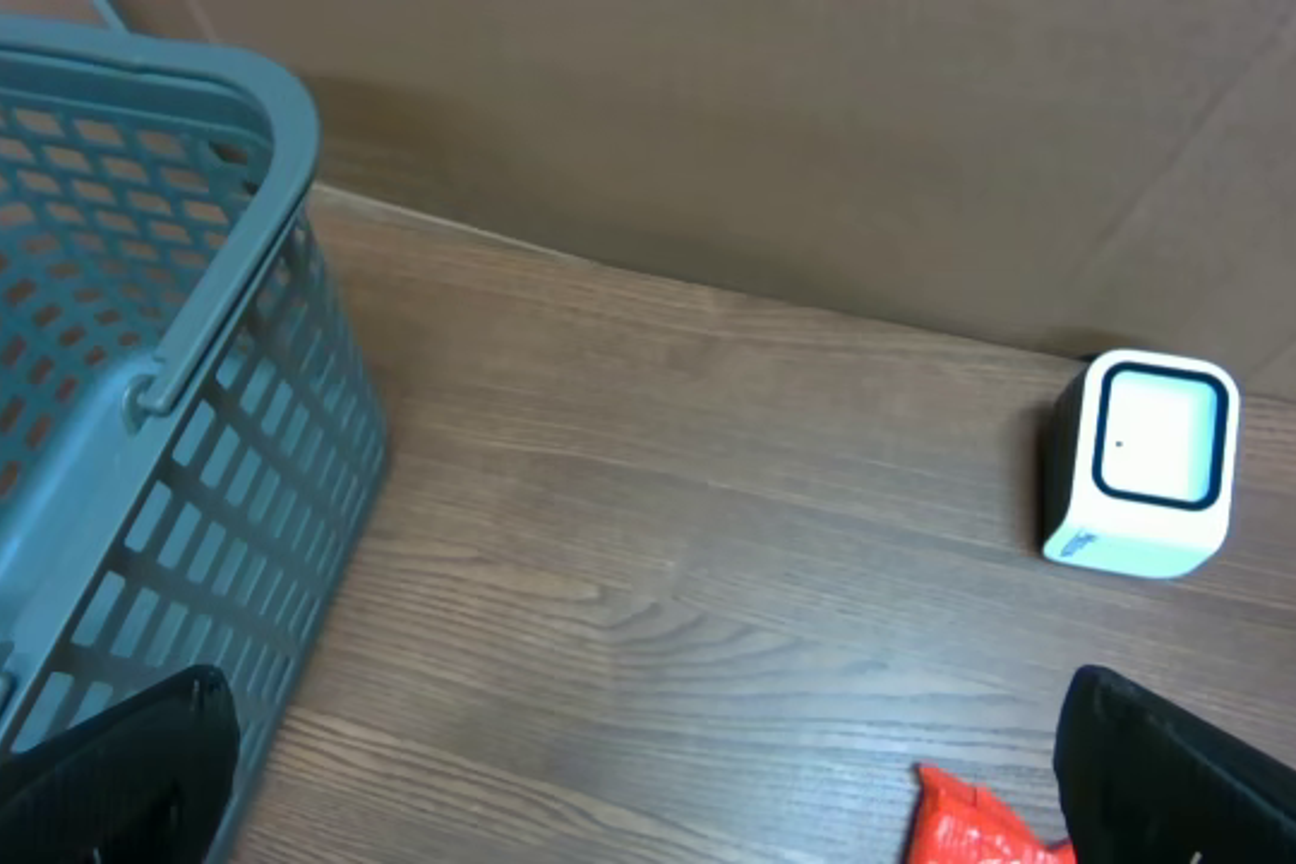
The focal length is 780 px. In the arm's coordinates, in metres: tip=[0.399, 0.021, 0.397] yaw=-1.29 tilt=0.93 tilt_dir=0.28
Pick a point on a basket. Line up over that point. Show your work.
Basket: pixel (128, 423)
Where the gripper would land: (634, 810)
Error right in the picture ≈ -0.175 m
Error up in the picture ≈ 0.112 m
Picture right, in the arm's axes = (cos(yaw), sin(yaw)) = (cos(-1.29), sin(-1.29)) = (0.277, -0.961)
Picture up, in the arm's axes = (-sin(yaw), cos(yaw)) = (0.961, 0.277)
Move = error right × picture right + error up × picture up = -0.175 × (0.277, -0.961) + 0.112 × (0.961, 0.277) = (0.059, 0.199) m
Goal = tip + move = (0.399, 0.021) + (0.059, 0.199) = (0.458, 0.220) m
Distance to move = √(0.059² + 0.199²) = 0.208 m
Lined up already (within 0.02 m)? 0.208 ≥ 0.02, so no
